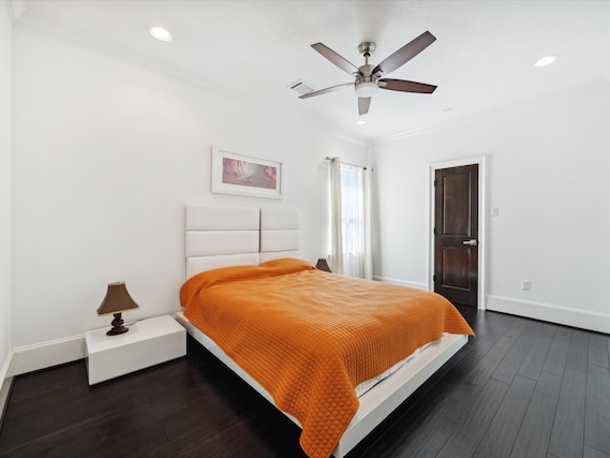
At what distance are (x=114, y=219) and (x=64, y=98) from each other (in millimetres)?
1048

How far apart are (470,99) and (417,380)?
10.9ft

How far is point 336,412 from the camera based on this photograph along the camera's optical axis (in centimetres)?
127

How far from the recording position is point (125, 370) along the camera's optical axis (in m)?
2.16

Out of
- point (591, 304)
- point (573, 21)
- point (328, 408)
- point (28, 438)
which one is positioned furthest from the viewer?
point (591, 304)

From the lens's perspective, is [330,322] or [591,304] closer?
[330,322]

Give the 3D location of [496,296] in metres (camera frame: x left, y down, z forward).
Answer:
(-2.59, 0.91, 3.63)

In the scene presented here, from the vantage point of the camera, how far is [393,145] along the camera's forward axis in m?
4.83

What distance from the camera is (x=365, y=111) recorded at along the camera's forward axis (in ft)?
9.21

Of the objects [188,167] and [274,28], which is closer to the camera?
[274,28]

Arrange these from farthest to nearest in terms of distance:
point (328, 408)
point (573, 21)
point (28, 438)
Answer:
point (573, 21)
point (28, 438)
point (328, 408)

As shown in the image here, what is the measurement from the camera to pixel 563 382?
1975 mm

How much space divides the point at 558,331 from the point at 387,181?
3088 millimetres

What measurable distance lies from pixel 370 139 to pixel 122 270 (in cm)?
434

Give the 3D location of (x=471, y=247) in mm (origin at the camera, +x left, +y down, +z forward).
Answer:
(-2393, 260, 3886)

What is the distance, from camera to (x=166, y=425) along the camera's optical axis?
1.64 m

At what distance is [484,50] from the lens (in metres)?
2.42

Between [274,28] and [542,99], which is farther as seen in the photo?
[542,99]

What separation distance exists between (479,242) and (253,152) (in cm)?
331

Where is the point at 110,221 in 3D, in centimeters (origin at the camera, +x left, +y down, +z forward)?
(174, -7, 255)

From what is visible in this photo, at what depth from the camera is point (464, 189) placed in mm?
3955

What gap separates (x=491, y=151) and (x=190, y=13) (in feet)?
12.5

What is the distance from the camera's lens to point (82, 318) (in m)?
2.43
